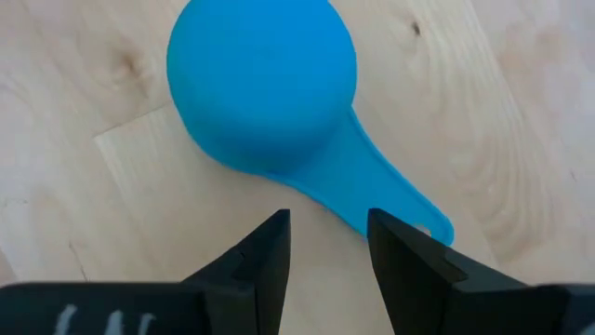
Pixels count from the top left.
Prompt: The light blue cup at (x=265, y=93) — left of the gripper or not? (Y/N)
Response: Y

